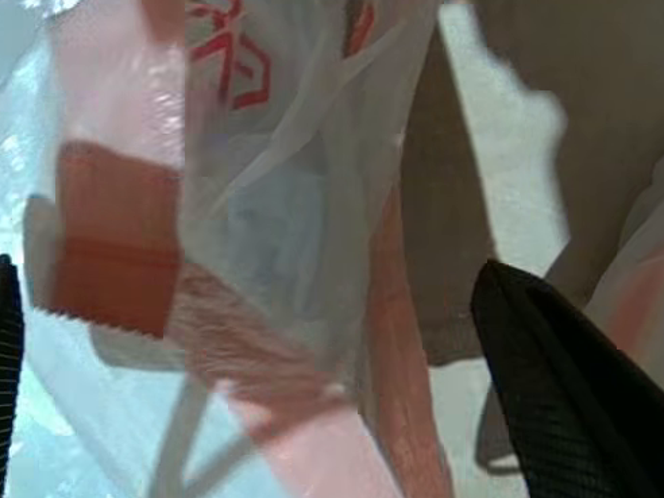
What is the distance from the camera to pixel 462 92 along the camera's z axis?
1.565 ft

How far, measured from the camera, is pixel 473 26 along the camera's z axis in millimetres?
462

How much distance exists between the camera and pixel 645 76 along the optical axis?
463 millimetres

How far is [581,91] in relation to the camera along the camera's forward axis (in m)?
0.47

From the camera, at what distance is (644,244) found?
43.7 cm

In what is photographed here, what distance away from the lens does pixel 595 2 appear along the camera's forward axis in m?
0.45
